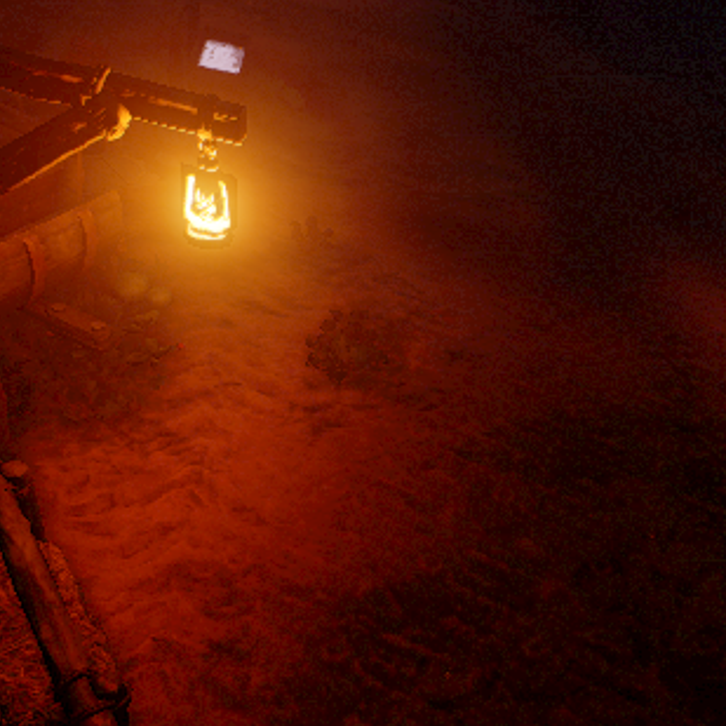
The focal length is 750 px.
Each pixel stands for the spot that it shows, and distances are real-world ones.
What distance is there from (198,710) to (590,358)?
516 cm

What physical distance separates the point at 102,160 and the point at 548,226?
526 cm

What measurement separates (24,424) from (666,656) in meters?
5.11

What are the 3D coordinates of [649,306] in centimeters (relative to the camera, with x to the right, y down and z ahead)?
(354, -70, 881)

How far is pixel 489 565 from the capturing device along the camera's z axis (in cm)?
565

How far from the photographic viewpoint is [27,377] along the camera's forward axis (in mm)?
6515

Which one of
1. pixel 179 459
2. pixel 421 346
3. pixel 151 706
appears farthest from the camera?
pixel 421 346

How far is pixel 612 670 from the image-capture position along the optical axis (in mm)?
5039

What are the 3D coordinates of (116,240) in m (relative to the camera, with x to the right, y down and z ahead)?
(-1.77, -0.89, 6.21)

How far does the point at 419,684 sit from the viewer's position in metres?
4.86

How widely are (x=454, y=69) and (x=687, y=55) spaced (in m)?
7.00

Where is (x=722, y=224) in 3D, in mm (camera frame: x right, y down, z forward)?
(5551, -2149, 10922)

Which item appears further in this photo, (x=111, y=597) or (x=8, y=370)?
(x=8, y=370)

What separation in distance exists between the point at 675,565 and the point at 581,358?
265 cm

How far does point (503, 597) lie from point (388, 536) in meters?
1.00

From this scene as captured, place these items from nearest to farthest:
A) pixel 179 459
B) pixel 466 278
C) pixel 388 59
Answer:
1. pixel 179 459
2. pixel 466 278
3. pixel 388 59

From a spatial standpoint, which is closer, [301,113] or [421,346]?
[421,346]

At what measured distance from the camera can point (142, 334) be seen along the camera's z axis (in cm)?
717

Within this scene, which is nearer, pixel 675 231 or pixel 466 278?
pixel 466 278

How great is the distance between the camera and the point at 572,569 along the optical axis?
224 inches

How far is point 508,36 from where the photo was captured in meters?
15.8

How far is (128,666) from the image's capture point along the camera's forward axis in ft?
15.9

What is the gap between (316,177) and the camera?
9.87 meters
